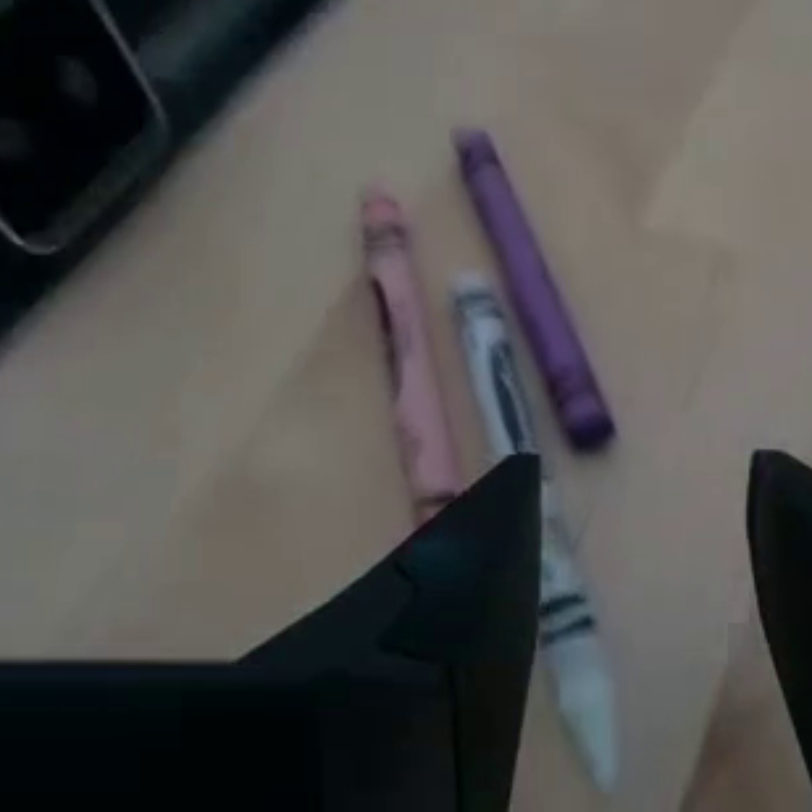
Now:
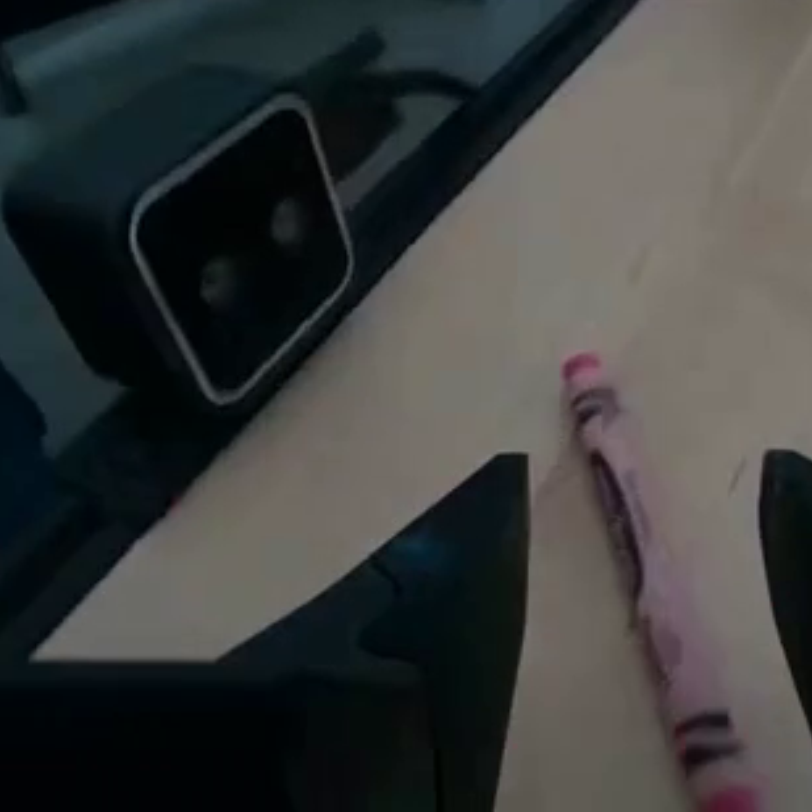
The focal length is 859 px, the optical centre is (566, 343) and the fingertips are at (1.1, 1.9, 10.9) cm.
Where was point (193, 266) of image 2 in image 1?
out of view
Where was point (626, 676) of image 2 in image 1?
[385, 464]
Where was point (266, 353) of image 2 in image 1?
[77, 206]
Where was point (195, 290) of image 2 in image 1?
out of view
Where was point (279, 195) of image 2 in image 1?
[64, 55]
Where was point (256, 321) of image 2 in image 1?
[61, 176]
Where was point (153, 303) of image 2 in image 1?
out of view
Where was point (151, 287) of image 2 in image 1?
out of view
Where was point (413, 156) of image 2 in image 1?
[245, 10]
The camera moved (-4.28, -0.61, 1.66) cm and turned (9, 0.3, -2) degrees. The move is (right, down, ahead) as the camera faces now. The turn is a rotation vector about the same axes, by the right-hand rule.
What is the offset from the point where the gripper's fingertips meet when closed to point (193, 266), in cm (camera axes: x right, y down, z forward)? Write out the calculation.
Same point in image 1: out of view, so can't triangulate
Estimated depth: about 13.4 cm
Right of the camera = (x - centre x) * depth / focal length = (193 - 566) * 13.4 / 859 = -5.8 cm
Down from the camera = (y - centre y) * depth / focal length = (266 - 343) * 13.4 / 859 = -1.2 cm
Offset = (right, down, depth) - fingertips = (-5.8, -1.2, 13.4) - (1.1, 1.9, 10.9) = (-6.9, -3.1, 2.5) cm
Between the fingers? no
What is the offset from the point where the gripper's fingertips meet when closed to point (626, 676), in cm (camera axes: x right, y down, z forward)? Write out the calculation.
Same point in image 1: (385, 464)
Lens distortion: small
Corrected for the turn = (385, 464) rotated by (-9, -0.3, 2) degrees = (367, 599)
Parallax in x = 367 - 626 = -259 px
Pixels from centre = 367 - 566 = -199 px
Depth = (focal length * move right - pixels from centre * move ahead) / parallax = (859 * (-4.28) - (-199) * 1.66) / (-259) = (-3676.52 - (-330.34)) / (-259) = -3346.18 / (-259) = 12.9 cm
Right of the camera = (x - centre x) * depth / focal length = (626 - 566) * 12.9 / 859 = 0.9 cm
Down from the camera = (y - centre y) * depth / focal length = (676 - 343) * 12.9 / 859 = 5.0 cm
Offset = (right, down, depth) - fingertips = (0.9, 5.0, 12.9) - (1.1, 1.9, 10.9) = (-0.2, 3.1, 2.0) cm
Between the fingers? no
